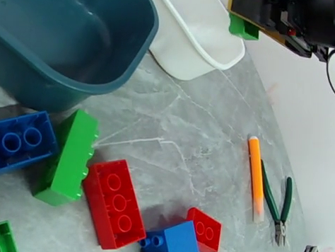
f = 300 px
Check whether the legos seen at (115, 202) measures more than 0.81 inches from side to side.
yes
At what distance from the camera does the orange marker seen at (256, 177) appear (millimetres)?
404 millimetres
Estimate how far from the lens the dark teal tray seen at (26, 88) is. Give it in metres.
0.187 metres
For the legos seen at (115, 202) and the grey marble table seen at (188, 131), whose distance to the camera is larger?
the grey marble table
